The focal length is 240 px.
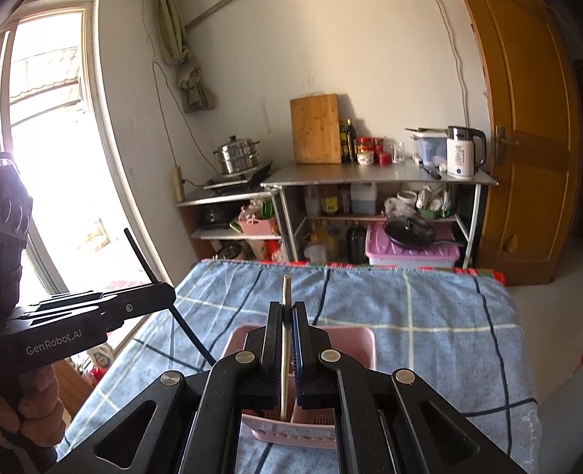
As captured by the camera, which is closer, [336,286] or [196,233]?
[336,286]

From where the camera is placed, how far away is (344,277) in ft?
1.618

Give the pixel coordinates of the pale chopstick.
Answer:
(286, 338)

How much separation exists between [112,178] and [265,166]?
0.940 metres

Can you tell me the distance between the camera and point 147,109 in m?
1.131

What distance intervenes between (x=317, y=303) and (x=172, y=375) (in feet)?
1.311

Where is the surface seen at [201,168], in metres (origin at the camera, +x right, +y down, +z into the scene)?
(-0.658, -0.514, 1.630)

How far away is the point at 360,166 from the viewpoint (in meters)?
1.281

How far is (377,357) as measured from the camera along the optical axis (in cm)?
31.4

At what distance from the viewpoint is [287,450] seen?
0.211 m

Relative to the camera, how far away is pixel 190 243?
1.593 meters

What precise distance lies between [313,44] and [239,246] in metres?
1.478

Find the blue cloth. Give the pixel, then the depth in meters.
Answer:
(441, 338), 0.307 meters

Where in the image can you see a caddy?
(358, 346)

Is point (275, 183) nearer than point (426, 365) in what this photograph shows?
No

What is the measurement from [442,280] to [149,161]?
5.006 ft

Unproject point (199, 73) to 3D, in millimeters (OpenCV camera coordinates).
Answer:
(-659, -1217, 1363)

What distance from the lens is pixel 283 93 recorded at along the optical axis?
1.370m

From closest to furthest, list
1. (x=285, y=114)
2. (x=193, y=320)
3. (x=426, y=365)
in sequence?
(x=426, y=365)
(x=193, y=320)
(x=285, y=114)

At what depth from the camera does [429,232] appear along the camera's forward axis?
112.6 centimetres
